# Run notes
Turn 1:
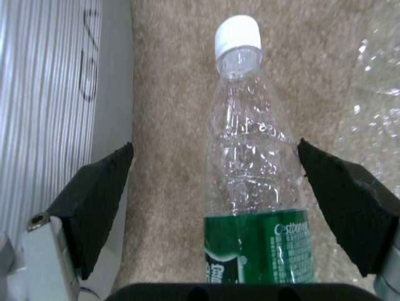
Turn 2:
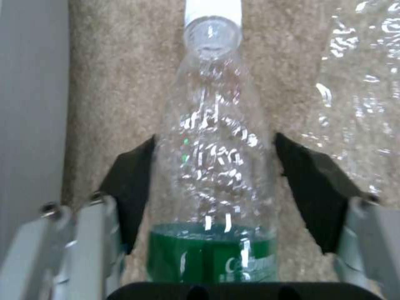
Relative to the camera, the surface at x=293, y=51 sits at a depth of 0.126 metres.
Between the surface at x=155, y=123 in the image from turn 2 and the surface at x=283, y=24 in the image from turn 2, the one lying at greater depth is the surface at x=155, y=123 in the image from turn 2.
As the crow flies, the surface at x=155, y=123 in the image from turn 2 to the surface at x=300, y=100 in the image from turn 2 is 0.097 metres.
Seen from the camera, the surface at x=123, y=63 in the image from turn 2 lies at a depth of 0.165 metres.
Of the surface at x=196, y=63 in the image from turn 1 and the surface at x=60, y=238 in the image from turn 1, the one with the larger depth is the surface at x=196, y=63 in the image from turn 1.
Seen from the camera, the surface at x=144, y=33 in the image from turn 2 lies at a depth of 0.160 metres.
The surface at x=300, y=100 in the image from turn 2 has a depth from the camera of 0.122 metres.
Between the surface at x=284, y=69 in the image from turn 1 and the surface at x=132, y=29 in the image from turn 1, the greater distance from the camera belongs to the surface at x=132, y=29 in the image from turn 1.
